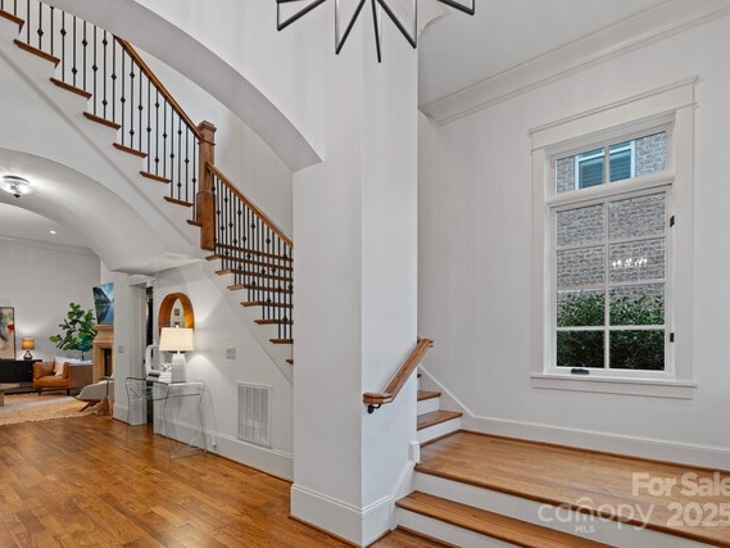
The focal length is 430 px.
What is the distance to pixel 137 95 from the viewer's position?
5.63 m

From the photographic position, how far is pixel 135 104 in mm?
5547

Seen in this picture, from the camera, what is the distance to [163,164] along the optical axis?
558 cm

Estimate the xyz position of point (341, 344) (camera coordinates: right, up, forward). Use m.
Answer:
(-0.16, -0.49, 2.95)

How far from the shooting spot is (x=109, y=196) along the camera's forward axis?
174 inches

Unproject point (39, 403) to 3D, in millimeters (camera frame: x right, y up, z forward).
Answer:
(-6507, -2587, 8316)

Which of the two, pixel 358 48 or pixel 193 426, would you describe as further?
pixel 193 426

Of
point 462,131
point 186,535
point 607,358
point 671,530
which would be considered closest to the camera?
point 671,530

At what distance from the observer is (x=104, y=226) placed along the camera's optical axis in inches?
201

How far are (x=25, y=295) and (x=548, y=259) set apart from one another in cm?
1248

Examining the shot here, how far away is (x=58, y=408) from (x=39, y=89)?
6.35 meters

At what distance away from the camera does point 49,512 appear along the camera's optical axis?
3.25m

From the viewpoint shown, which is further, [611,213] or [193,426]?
[193,426]

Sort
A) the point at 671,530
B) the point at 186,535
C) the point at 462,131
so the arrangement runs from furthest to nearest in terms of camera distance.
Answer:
the point at 462,131 → the point at 186,535 → the point at 671,530

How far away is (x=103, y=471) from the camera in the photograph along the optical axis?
13.6 feet

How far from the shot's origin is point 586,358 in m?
3.84

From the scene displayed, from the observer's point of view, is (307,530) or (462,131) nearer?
(307,530)

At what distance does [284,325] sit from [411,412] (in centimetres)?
163

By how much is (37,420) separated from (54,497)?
398 centimetres

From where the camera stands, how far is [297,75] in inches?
117

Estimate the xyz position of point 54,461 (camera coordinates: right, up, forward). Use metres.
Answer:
(-3.35, -2.02, 4.50)

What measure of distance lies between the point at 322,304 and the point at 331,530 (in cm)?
155

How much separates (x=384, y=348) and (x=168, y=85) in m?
5.48
